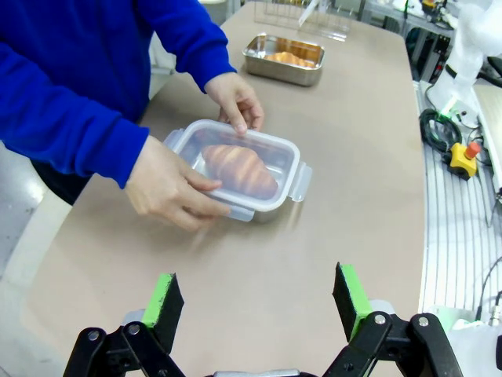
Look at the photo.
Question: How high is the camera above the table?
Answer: 39.0cm

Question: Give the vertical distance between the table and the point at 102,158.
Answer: 14.2cm

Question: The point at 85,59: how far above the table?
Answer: 18.7cm

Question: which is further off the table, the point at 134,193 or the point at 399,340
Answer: the point at 399,340

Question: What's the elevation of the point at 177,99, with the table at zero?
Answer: 0.0cm

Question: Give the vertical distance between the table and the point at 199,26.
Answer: 17.8cm

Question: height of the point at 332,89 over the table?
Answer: 0.0cm

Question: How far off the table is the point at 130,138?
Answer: 14.9cm

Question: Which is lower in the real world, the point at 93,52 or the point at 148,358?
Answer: the point at 93,52

